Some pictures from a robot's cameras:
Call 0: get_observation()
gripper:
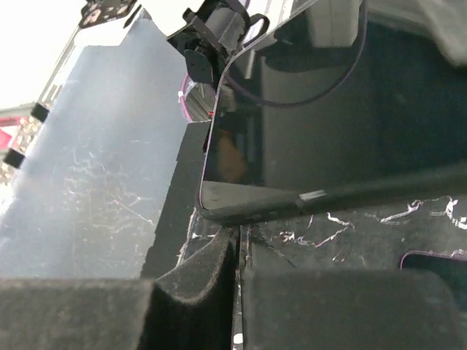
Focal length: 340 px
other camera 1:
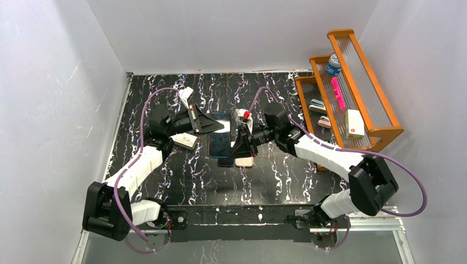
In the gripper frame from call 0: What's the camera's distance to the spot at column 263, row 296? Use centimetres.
about 3.3 centimeters
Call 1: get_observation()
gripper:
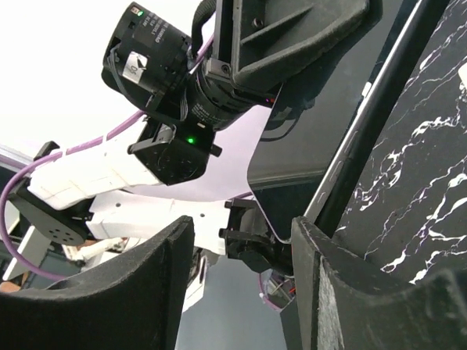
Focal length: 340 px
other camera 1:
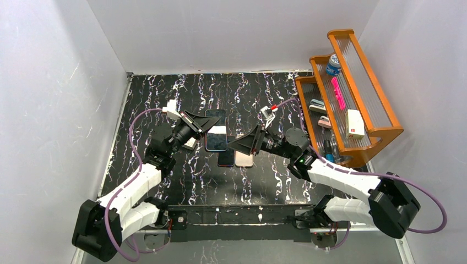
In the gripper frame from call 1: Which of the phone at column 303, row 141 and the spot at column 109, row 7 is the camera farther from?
the spot at column 109, row 7
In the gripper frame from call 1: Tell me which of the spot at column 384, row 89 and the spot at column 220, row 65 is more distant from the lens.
the spot at column 220, row 65
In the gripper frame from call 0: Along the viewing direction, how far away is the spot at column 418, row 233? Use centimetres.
about 29.6 centimeters
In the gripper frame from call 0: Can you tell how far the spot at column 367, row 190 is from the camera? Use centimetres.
about 7.5 centimeters
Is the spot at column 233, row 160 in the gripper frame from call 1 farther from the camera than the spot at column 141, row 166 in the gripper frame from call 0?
yes
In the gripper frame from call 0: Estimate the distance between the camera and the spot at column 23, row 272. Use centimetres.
about 51.7 centimeters
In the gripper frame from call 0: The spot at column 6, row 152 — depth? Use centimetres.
about 67.4 centimeters
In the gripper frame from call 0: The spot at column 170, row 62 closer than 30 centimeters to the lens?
no
